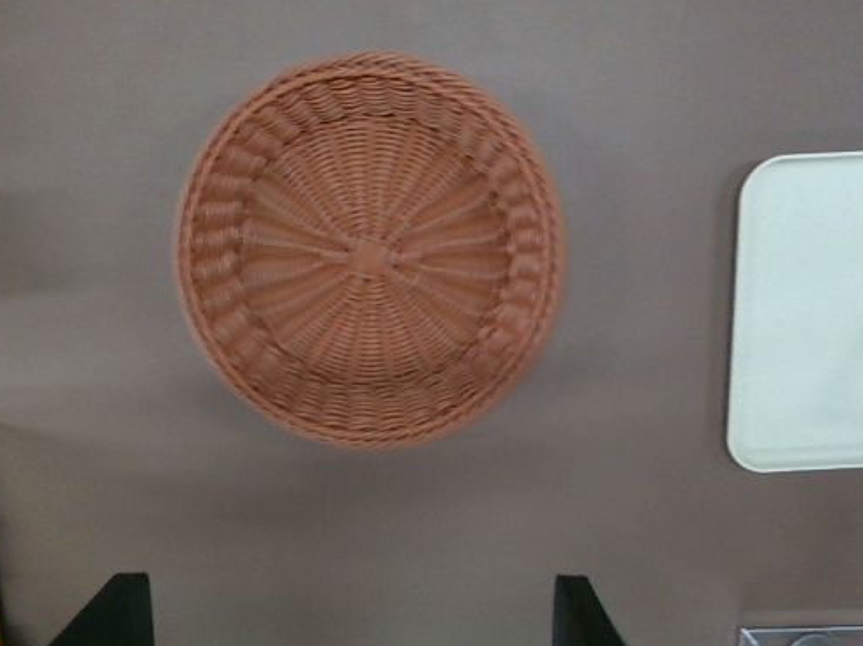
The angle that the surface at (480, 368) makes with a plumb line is 38 degrees.
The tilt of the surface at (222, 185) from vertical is 33 degrees.
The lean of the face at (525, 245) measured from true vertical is 32 degrees.
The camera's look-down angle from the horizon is 81 degrees.
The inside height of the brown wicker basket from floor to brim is 5cm.
